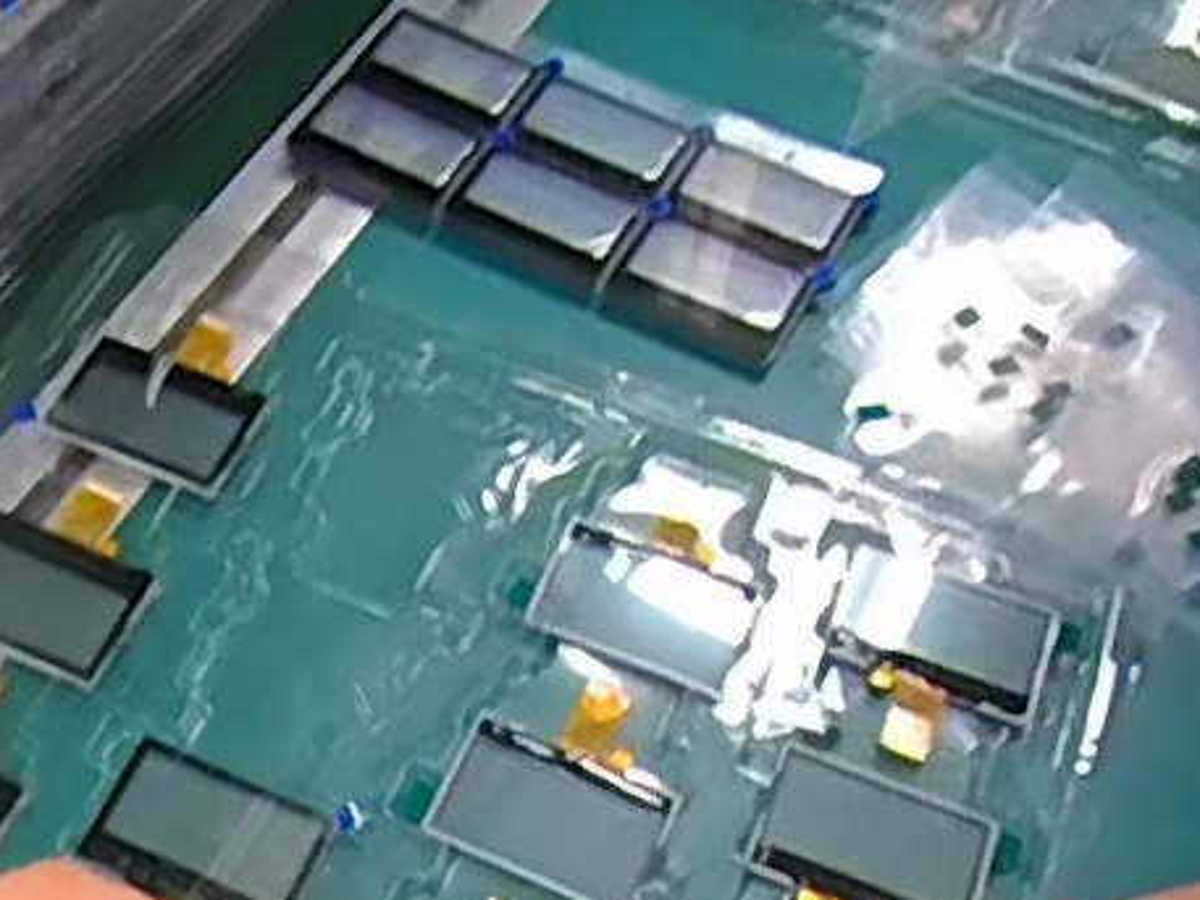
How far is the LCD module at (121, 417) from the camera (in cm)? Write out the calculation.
Edge pixels: (66, 382), (242, 451)
Actual size: about 4.6 cm
Apparent size = sqrt((242 - 66)^2 + (451 - 382)^2) = 189 px
Focal length: about 1590 px
Depth = focal length * actual size / apparent size = 1590 * 4.6 / 189 = 38.7 cm
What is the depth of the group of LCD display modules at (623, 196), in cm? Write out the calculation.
Edge pixels: (347, 68), (834, 279)
Actual size: about 14.2 cm
Apparent size = sqrt((834 - 347)^2 + (279 - 68)^2) = 531 px
Depth = focal length * actual size / apparent size = 1590 * 14.2 / 531 = 42.5 cm
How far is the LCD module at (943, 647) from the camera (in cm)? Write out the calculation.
Edge pixels: (836, 595), (1047, 673)
Actual size: about 5.0 cm
Apparent size = sqrt((1047 - 836)^2 + (673 - 595)^2) = 225 px
Depth = focal length * actual size / apparent size = 1590 * 5.0 / 225 = 35.3 cm
